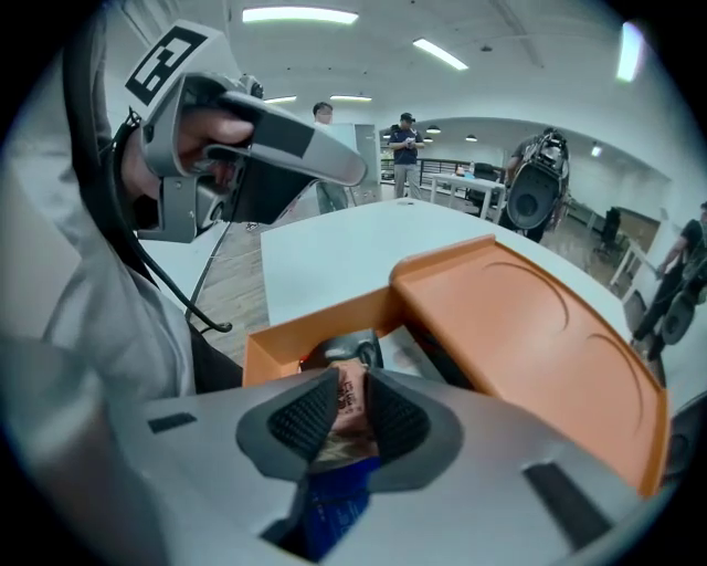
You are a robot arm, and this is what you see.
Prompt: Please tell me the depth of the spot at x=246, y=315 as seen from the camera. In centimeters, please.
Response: 126.1

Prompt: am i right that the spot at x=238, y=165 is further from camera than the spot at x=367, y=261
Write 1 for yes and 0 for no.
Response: 0

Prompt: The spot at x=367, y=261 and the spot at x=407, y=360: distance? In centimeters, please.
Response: 18.0

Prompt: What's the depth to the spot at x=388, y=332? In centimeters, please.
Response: 15.2

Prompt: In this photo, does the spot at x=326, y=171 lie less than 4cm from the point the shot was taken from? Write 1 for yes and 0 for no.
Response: 0

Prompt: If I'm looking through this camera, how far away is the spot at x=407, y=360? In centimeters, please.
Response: 12.2

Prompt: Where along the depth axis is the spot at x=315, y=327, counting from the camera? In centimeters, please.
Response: 12.5

